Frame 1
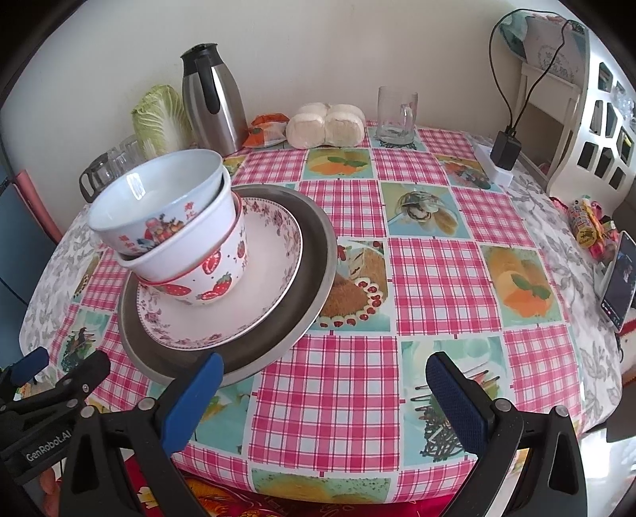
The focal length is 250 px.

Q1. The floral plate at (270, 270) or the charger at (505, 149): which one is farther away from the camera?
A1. The charger, by depth.

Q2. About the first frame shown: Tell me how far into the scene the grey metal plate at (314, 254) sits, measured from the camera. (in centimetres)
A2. I'd say 20.0 cm.

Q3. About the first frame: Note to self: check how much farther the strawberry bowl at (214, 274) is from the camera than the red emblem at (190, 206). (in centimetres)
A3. Looks like 4.6 cm.

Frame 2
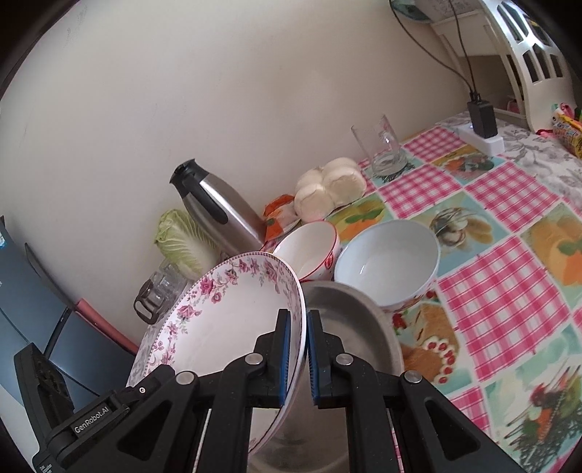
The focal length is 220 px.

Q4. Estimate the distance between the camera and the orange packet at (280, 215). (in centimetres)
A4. Estimated at 48.5 cm.

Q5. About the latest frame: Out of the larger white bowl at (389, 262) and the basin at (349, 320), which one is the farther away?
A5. Farther: the larger white bowl

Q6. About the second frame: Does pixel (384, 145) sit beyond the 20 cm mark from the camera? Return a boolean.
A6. True

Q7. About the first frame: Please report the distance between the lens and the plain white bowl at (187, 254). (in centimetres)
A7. It's roughly 14.2 cm from the lens.

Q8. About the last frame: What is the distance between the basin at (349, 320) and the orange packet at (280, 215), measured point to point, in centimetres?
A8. That's roughly 32.9 cm.

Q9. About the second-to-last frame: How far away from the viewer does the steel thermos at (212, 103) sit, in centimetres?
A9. Maybe 32.5 cm.

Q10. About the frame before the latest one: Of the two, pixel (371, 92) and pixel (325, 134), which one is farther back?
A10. Probably pixel (371, 92).

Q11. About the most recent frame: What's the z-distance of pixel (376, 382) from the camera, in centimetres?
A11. 6.2 cm, roughly.

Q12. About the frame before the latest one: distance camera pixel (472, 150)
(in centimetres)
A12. 42.2 cm, roughly.

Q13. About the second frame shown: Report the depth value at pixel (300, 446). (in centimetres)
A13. Maybe 14.8 cm.

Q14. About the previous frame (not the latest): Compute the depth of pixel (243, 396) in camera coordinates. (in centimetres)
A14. Maybe 19.1 cm.

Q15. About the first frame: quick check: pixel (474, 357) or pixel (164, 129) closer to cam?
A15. Pixel (474, 357) is closer.

